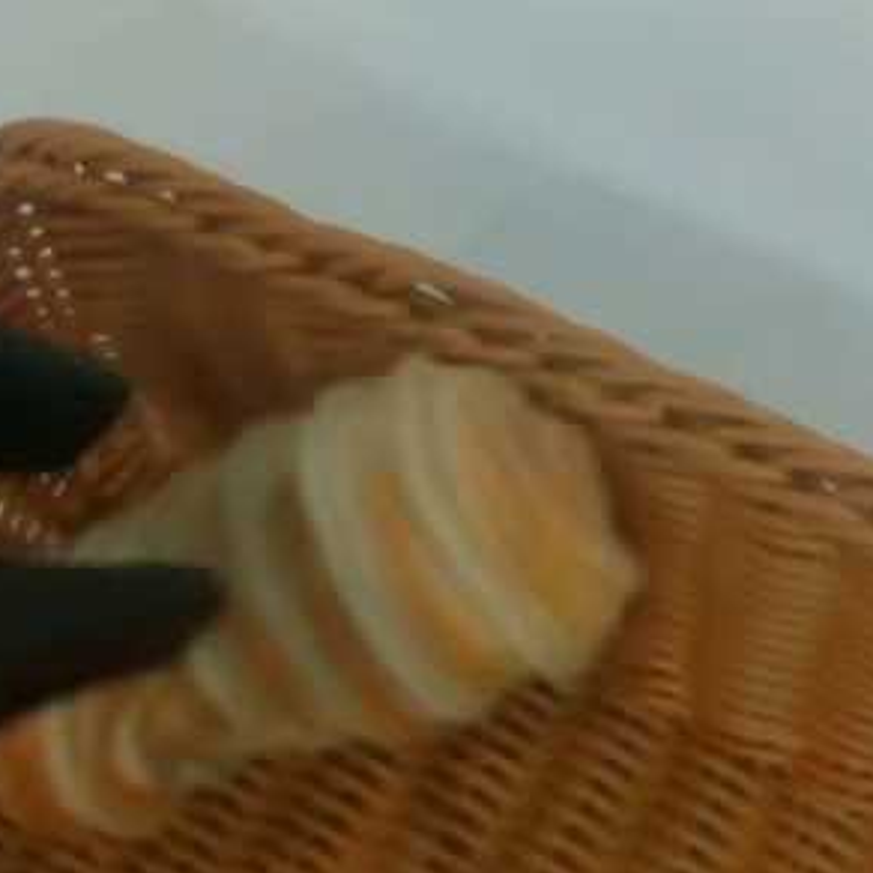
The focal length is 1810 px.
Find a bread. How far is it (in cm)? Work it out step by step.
Location: (396, 569)
Opposite edges: (224, 450), (337, 746)
Size in pixels = √((337 − 224)² + (746 − 450)²) = 317 px
Real size ≈ 5.9 cm
Distance = focal length × real size / size in pixels = 1810 × 5.9 / 317 = 33.7 cm
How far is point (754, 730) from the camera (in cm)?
35.3
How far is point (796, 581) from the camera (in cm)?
31.0
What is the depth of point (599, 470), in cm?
31.4
